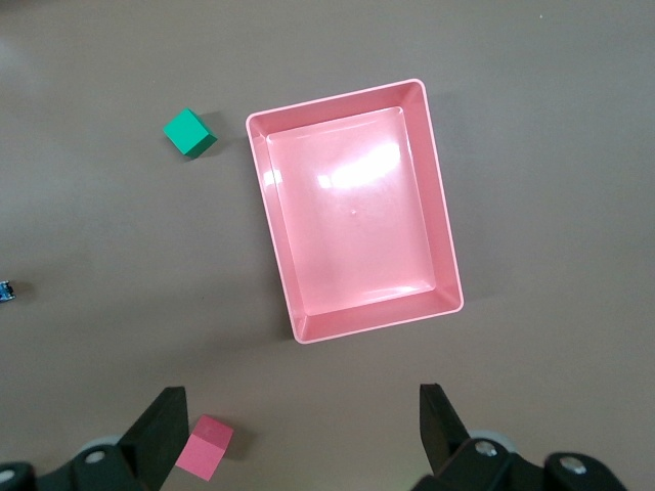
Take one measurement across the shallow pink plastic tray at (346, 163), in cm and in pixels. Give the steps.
Real span ≈ 32.3 cm
Opposite edges: (333, 97), (383, 326)
Span in pixels = √((383 − 333)² + (326 − 97)²) = 234 px
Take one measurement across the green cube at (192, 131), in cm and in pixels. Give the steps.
Real span ≈ 5.2 cm
Opposite edges: (176, 145), (203, 122)
Span in pixels = √((203 − 176)² + (145 − 122)²) = 35 px
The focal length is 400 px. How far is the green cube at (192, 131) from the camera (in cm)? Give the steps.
Depth = focal length × real span ÷ span in pixels = 400 × 5.2 ÷ 35 = 59.4 cm
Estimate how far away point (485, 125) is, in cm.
61.6
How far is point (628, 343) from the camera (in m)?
0.66
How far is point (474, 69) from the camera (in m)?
0.61
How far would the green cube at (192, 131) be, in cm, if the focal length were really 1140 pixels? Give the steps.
Depth = focal length × real span ÷ span in pixels = 1140 × 5.2 ÷ 35 = 169.4 cm
